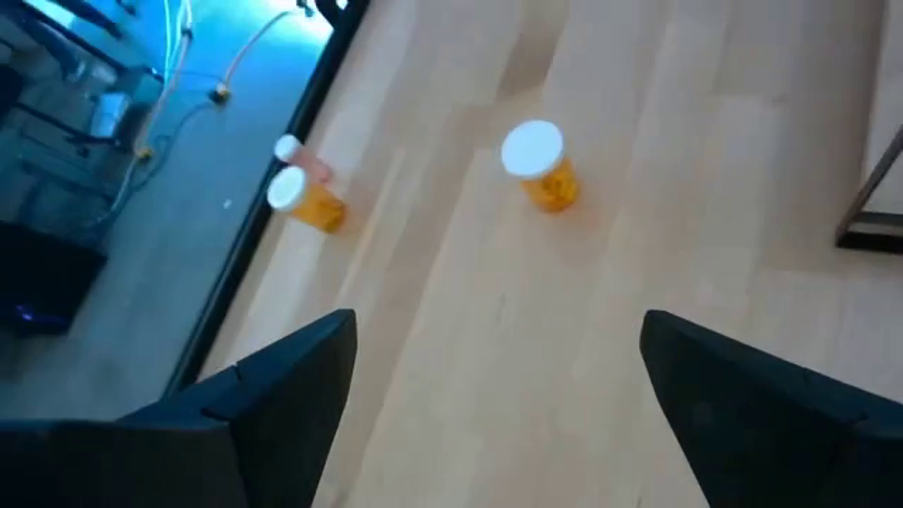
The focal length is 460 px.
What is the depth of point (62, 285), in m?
2.316
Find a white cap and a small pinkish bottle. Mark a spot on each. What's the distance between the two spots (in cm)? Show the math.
White cap: at (534, 141), depth ≈ 32.3 cm
Small pinkish bottle: at (289, 150), depth ≈ 46.0 cm
Difference in the image plane ≈ 22.5 cm
Depth difference = 46.0 - 32.3 = 13.7 cm
Distance = √(difference in the image plane² + depth difference²) = √(22.5² + 13.7²) = 26.3 cm
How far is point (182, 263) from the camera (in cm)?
208.2
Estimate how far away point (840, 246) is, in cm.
27.2
